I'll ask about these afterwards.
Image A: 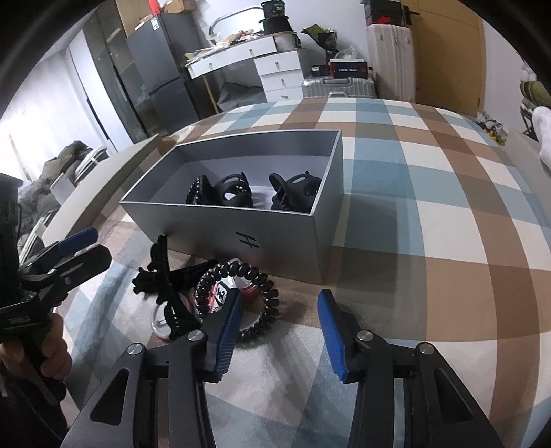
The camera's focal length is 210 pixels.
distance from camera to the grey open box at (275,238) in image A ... 11.4 centimeters
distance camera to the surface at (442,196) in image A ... 16.4 centimeters
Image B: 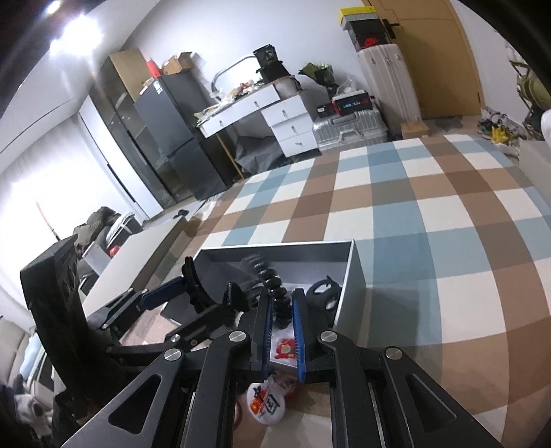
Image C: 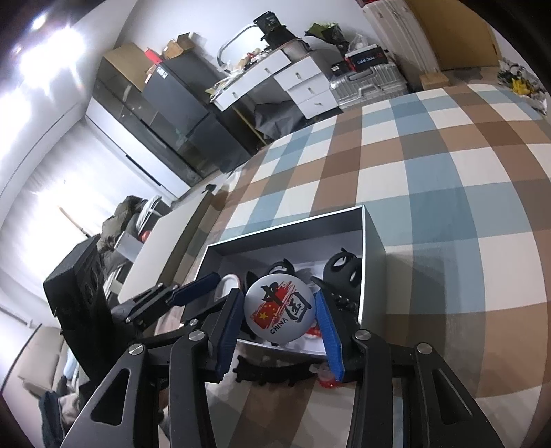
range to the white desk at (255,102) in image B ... 140.9 centimeters
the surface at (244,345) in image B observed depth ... 7.2 centimeters
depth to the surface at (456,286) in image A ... 11.1 centimeters
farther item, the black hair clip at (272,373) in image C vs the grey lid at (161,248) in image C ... the grey lid
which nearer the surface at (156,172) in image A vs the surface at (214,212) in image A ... the surface at (214,212) in image A
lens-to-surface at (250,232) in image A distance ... 11.8 centimeters
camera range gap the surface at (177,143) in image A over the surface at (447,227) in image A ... 28.6 centimeters
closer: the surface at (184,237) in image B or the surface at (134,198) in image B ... the surface at (184,237) in image B
